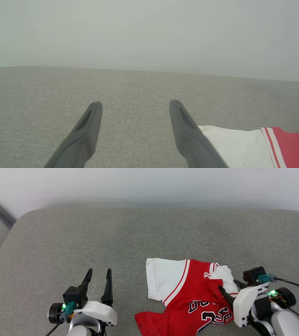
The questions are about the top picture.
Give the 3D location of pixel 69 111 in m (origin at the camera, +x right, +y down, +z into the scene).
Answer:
(-0.139, 0.047, 0.287)

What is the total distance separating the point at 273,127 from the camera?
0.30m

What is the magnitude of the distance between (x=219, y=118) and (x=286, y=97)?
227mm

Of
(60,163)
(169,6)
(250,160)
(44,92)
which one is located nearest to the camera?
(60,163)

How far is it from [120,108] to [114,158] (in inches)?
4.03

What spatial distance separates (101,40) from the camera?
0.58 meters

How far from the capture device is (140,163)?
217 mm

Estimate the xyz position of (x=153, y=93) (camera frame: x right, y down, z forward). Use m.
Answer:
(0.007, 0.020, 0.357)

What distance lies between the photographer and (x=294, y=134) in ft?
0.94

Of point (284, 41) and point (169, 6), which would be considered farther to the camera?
point (284, 41)

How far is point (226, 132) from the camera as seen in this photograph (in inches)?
10.94

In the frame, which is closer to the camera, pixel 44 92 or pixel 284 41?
pixel 44 92

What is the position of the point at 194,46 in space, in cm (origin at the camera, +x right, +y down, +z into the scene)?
(15.7, -13.2, 62.0)

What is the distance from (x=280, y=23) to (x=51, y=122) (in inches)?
29.51

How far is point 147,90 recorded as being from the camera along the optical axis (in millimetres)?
368

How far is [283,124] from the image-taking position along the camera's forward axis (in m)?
0.31

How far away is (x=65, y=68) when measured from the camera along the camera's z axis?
0.44 m

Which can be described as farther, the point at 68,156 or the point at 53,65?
the point at 53,65

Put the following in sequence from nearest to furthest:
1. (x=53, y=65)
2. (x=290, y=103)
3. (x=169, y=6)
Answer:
(x=290, y=103)
(x=169, y=6)
(x=53, y=65)

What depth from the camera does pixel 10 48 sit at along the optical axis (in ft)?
1.89

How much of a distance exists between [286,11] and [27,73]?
0.81m

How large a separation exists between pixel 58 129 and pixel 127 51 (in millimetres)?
408

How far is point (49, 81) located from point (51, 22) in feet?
0.90
